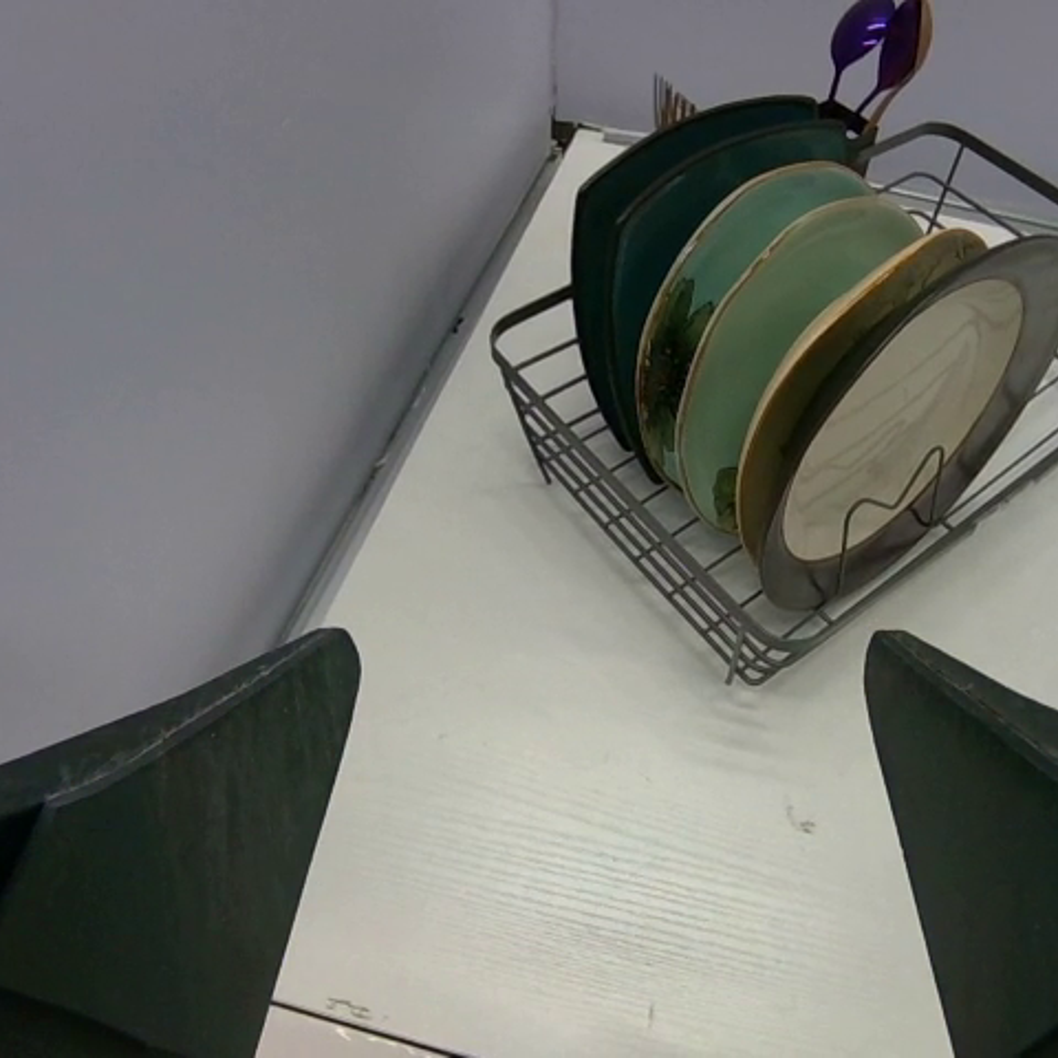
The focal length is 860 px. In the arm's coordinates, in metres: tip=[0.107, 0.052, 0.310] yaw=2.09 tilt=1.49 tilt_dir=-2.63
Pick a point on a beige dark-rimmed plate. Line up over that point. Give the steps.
Beige dark-rimmed plate: at (918, 430)
Spot straight below the gripper: (589, 949)
Error right in the picture ≈ 0.161 m
Error up in the picture ≈ 0.233 m
Picture right, in the arm's axes = (cos(yaw), sin(yaw)) = (cos(2.09), sin(2.09)) = (-0.496, 0.868)
Picture up, in the arm's axes = (-sin(yaw), cos(yaw)) = (-0.868, -0.496)
Move = error right × picture right + error up × picture up = 0.161 × (-0.496, 0.868) + 0.233 × (-0.868, -0.496) = (-0.282, 0.024) m
Target = tip + move = (0.107, 0.052) + (-0.282, 0.024) = (-0.175, 0.076) m
Length of the move = √((-0.282)² + 0.024²) = 0.283 m
Lined up before the move (within 0.02 m)? 0.283 ≥ 0.02, so no
